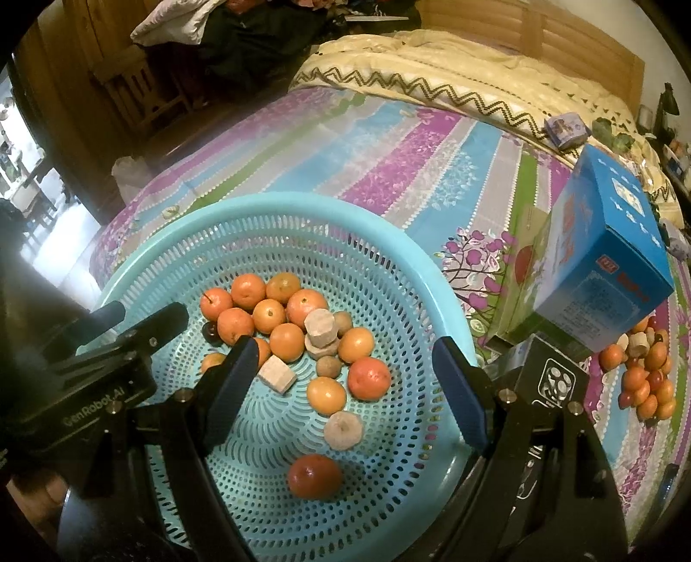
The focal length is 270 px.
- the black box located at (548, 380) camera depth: 13.6 cm
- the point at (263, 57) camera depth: 80.7 cm
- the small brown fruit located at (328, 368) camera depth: 24.2 cm
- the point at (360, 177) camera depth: 41.7 cm
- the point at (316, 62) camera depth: 70.4 cm
